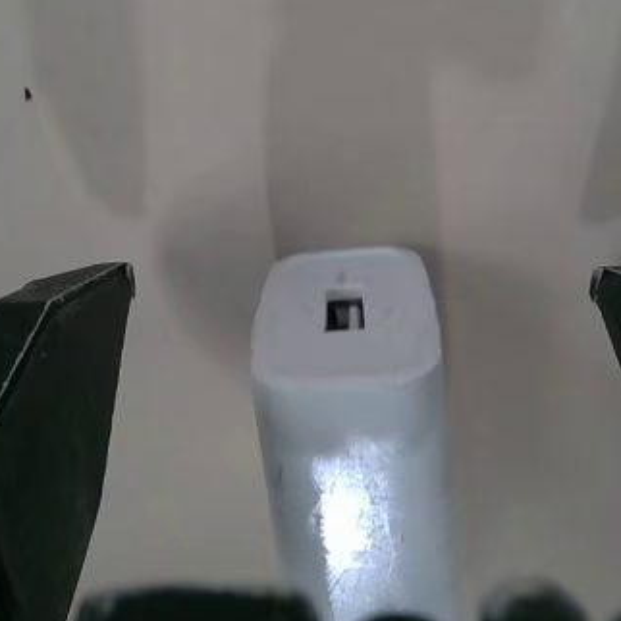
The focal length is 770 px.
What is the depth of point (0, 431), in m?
0.064
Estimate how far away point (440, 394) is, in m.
0.093
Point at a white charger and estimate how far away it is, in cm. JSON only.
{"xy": [350, 404], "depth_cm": 8.9}
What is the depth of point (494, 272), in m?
0.116
